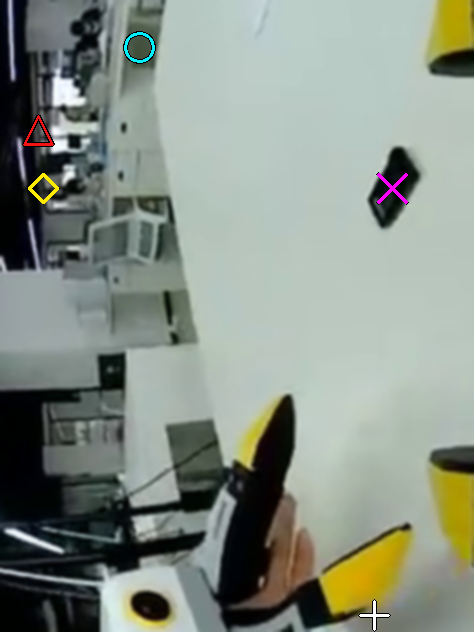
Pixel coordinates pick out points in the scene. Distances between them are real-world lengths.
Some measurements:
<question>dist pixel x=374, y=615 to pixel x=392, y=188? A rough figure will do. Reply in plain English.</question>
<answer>I'd say 28 cm.</answer>
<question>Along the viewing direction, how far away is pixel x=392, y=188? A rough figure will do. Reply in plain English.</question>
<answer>Close to 23 cm.</answer>
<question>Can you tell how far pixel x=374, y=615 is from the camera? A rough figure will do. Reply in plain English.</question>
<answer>It's 27 cm away.</answer>
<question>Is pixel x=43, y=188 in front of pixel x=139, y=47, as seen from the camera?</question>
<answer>Nope</answer>
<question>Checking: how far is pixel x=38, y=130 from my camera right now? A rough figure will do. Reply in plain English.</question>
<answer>About 486 cm.</answer>
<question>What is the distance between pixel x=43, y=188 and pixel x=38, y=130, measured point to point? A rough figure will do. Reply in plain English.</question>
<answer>Estimated: 72 cm.</answer>
